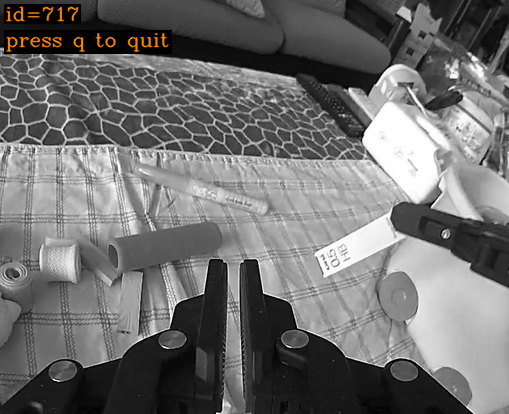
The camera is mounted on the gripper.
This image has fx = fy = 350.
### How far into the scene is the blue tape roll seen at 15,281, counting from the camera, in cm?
around 19.2 centimetres

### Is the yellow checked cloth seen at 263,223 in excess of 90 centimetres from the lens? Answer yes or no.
no

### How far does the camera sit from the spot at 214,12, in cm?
around 92.2 centimetres

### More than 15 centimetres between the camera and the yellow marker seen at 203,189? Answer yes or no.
yes

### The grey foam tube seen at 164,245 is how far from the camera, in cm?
around 27.5 centimetres

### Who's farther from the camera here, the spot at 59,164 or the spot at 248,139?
the spot at 248,139

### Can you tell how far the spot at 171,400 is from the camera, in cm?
around 6.9 centimetres

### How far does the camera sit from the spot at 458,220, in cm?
around 16.9 centimetres

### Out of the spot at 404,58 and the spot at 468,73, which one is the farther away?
the spot at 404,58

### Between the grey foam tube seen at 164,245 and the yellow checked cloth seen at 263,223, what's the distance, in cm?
around 13.0 centimetres

